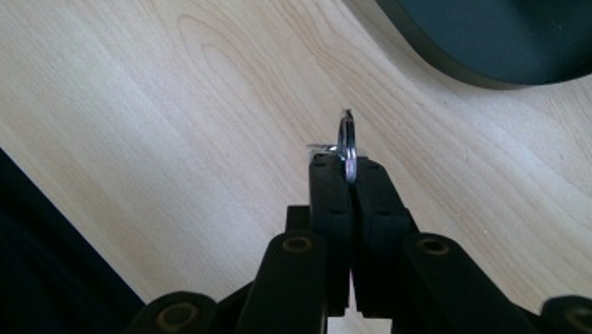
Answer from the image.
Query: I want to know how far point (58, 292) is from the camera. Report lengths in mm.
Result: It's 251 millimetres away.
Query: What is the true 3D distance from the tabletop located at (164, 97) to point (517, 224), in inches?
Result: Just about 8.9 inches.
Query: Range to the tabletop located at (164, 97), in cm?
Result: Roughly 22.5 centimetres.
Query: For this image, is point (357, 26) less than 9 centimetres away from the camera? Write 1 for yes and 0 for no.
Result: 0
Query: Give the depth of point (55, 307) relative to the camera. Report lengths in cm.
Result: Around 25.2 centimetres.
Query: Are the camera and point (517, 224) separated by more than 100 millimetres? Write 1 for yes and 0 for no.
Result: 1
